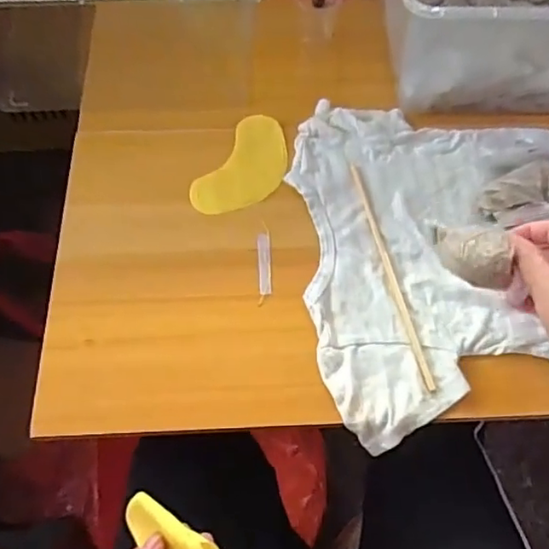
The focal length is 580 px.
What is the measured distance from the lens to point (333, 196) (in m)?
0.541

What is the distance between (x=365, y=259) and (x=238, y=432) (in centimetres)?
20.3

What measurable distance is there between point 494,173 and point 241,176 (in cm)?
23.6

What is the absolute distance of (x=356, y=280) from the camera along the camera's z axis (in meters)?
0.502

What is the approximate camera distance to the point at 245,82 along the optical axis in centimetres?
59.4

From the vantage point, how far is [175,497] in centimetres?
50.9

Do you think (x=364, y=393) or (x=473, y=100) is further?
(x=473, y=100)

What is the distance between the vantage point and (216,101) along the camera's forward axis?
581mm

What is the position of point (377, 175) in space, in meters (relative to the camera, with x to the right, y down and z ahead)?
(0.100, -0.096, 0.556)

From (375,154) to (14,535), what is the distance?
2.006ft

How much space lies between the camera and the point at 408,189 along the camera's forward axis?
0.550 m

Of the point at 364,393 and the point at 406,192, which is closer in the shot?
the point at 364,393

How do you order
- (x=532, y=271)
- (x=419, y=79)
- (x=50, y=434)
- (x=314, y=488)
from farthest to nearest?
(x=314, y=488) > (x=419, y=79) > (x=50, y=434) > (x=532, y=271)

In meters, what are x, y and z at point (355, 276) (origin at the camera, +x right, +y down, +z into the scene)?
(0.071, 0.002, 0.504)

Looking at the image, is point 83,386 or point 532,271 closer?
point 532,271

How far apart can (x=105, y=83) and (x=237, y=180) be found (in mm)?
168

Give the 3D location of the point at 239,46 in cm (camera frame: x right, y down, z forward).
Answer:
(-3.7, -24.2, 61.0)

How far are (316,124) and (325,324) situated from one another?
0.700 feet

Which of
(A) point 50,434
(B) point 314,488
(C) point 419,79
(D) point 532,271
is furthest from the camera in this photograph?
(B) point 314,488

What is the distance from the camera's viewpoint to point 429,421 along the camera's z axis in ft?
1.477

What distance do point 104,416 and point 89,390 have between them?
0.025 metres

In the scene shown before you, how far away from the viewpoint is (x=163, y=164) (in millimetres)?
542

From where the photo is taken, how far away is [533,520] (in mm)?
871
